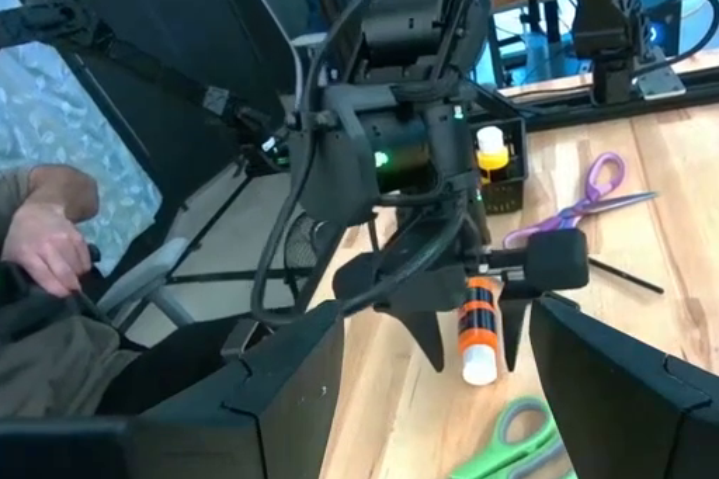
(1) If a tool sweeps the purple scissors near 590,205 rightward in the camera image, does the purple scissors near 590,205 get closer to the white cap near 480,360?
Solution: no
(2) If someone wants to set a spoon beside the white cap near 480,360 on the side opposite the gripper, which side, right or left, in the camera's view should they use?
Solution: right
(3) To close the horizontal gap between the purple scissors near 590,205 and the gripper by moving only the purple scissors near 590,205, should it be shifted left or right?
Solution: left
